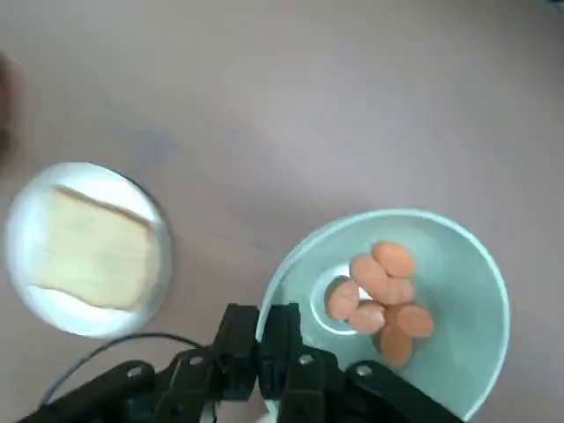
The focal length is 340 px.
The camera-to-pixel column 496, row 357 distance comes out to 14.3 centimetres.
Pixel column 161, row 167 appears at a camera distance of 36.7 centimetres.
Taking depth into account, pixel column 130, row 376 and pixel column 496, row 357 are 14.2 centimetres apart.
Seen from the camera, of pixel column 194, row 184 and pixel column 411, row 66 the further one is pixel column 194, row 184.
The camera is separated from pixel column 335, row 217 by 32.8 centimetres.
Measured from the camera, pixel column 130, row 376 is 9.5 centimetres away.
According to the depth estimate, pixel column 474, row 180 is 29.9 centimetres from the camera.
